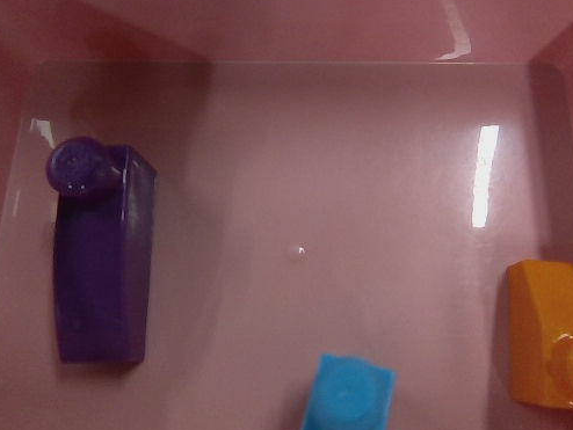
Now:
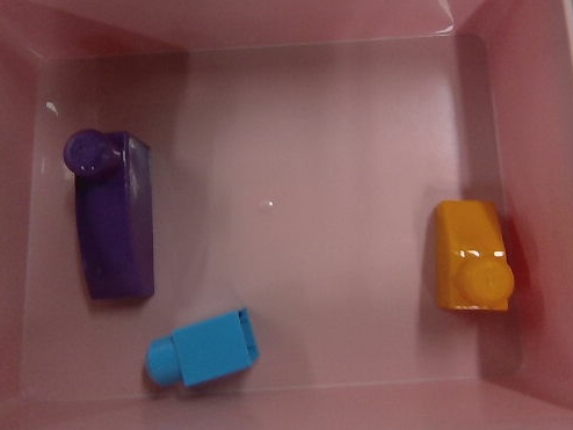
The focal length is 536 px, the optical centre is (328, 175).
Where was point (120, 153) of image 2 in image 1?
[119, 172]
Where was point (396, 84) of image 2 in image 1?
[458, 116]
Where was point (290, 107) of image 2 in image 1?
[330, 135]
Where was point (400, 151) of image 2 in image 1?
[463, 196]
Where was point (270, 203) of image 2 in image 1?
[301, 250]
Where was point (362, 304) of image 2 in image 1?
[413, 389]
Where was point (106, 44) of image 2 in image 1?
[115, 47]
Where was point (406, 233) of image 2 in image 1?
[470, 299]
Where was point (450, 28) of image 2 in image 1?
[523, 55]
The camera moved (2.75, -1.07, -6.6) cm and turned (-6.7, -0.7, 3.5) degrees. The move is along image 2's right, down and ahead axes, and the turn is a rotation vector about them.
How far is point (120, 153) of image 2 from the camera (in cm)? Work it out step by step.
Match in image 1: (119, 172)
Lens distortion: small
Corrected for the turn = (119, 172) rotated by (6.7, 0.7, -3.5) degrees = (124, 122)
Shift in y = 122 - 153 = -31 px
Pixels from centre = 122 - 175 = -53 px
Depth = (focal length * move down - pixels from centre * move ahead) / shift = (536 * (-1.07) - (-53) * (-6.6)) / (-31) = (-573.52 - 349.8) / (-31) = -923.32 / (-31) = 29.8 cm
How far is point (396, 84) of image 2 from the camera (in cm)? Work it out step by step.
Match in image 1: (458, 116)
Lens distortion: small
Corrected for the turn = (458, 116) rotated by (6.7, 0.7, -3.5) degrees = (462, 43)
Shift in x = 462 - 396 = 66 px
Pixels from centre = 462 - 328 = 134 px
Depth = (focal length * move right - pixels from centre * move ahead) / shift = (536 * 2.75 - 134 * (-6.6)) / 66 = (1474 - (-884.4)) / 66 = 2358.4 / 66 = 35.7 cm
